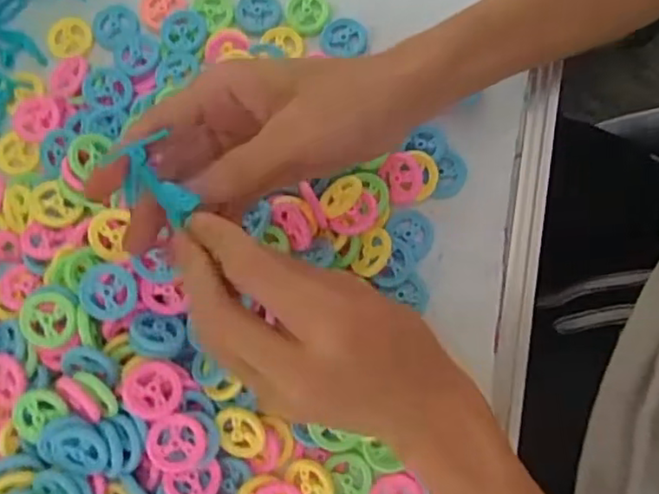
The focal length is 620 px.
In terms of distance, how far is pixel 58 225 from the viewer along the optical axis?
0.373m

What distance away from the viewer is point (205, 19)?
41.8cm

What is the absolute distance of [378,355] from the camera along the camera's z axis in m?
0.246

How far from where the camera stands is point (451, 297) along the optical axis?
36.5 centimetres

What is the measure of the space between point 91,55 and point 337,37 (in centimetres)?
15.9

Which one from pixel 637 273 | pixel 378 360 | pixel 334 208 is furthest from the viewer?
pixel 637 273

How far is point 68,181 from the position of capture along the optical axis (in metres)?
0.373

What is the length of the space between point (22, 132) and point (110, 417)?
196 mm

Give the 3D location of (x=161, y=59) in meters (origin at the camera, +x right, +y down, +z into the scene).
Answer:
(-0.107, -0.120, 0.407)

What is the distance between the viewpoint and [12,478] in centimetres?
33.3

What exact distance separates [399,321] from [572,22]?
19.3 centimetres

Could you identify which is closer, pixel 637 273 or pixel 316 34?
pixel 316 34

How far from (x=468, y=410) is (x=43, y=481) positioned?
8.96 inches

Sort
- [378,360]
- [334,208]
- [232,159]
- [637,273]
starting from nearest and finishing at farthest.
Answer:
[378,360] → [232,159] → [334,208] → [637,273]

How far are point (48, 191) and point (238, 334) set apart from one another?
0.204m

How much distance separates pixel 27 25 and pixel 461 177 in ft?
1.038

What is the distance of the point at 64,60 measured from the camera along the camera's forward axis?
1.381 feet

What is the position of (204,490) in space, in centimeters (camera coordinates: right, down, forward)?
(-6.7, 13.0, 33.0)

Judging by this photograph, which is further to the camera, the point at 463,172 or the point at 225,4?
the point at 225,4

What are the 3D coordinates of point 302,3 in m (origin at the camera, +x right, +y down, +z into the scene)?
(-0.017, -0.158, 0.411)

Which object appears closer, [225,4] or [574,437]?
[225,4]

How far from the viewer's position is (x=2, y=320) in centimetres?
36.0

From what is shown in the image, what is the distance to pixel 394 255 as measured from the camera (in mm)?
366
